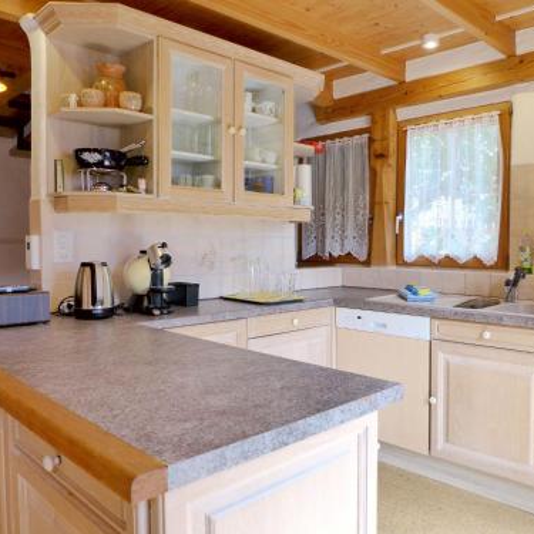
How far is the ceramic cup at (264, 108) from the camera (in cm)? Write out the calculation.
Endpoints: (253, 107), (276, 110)
True size: about 12.7 cm
Size in pixels = sqrt((276 - 253)^2 + (110 - 107)^2) = 23 px
Focal length: about 500 px
Depth = focal length * true size / size in pixels = 500 * 12.7 / 23 = 276.1 cm
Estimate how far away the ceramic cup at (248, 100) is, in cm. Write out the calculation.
Endpoints: (248, 91), (248, 112)
True size: about 10.8 cm
Size in pixels = 112 - 91 = 21 px
Depth = focal length * true size / size in pixels = 500 * 10.8 / 21 = 257.1 cm
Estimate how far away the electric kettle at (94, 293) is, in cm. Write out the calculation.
Endpoints: (94, 261), (94, 318)
True size: about 23.3 cm
Size in pixels = 318 - 261 = 57 px
Depth = focal length * true size / size in pixels = 500 * 23.3 / 57 = 204.4 cm
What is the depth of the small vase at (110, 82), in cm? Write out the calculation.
Endpoints: (110, 62), (110, 107)
True size: about 19.8 cm
Size in pixels = 107 - 62 = 45 px
Depth = focal length * true size / size in pixels = 500 * 19.8 / 45 = 220.0 cm
